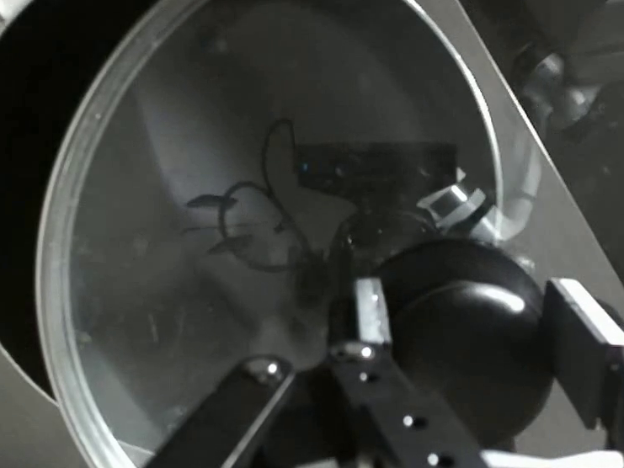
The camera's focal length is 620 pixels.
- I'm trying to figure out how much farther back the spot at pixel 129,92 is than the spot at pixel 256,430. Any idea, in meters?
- 0.096 metres.
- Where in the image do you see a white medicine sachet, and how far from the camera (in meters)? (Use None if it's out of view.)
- None
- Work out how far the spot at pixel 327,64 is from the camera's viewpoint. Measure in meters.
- The spot at pixel 327,64 sits about 0.203 metres away.
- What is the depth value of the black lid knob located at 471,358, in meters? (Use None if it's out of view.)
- Estimated at 0.152 metres.
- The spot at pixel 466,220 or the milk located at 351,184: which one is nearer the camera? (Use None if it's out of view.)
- None
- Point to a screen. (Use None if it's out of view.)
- None
